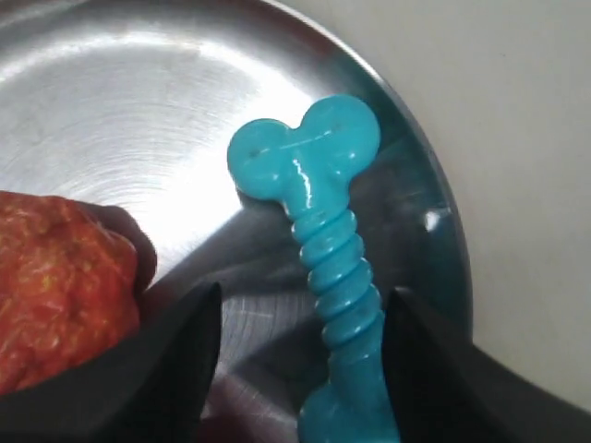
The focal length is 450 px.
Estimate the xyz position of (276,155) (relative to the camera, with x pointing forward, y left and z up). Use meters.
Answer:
(0.159, 0.006, 0.017)

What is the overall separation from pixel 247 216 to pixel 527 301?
123 millimetres

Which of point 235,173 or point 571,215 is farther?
point 571,215

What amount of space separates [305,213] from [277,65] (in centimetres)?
6.4

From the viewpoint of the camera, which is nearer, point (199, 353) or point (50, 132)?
point (199, 353)

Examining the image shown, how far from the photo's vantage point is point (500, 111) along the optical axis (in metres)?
0.201

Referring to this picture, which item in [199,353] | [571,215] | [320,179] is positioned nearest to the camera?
[199,353]

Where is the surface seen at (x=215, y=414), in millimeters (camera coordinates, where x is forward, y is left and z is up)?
(177, 30, -82)

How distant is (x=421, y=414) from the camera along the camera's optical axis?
0.091 m

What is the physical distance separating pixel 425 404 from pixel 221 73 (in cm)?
14.4

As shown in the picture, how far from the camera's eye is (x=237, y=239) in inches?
7.16

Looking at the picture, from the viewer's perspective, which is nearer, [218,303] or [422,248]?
[218,303]

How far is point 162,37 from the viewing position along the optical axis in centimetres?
18.2

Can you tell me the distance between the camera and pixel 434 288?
175 millimetres

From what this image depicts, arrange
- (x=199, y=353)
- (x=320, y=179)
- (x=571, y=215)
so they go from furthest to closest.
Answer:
(x=571, y=215) → (x=320, y=179) → (x=199, y=353)

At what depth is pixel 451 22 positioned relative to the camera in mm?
204

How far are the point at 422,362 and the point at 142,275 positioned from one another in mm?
121

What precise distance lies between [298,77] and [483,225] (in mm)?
100

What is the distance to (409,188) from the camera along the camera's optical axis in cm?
17.8

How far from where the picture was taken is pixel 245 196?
18.3 centimetres

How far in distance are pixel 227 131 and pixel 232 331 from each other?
8.0cm

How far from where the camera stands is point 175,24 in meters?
0.180

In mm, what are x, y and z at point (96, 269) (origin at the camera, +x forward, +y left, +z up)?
(139, 60, -20)
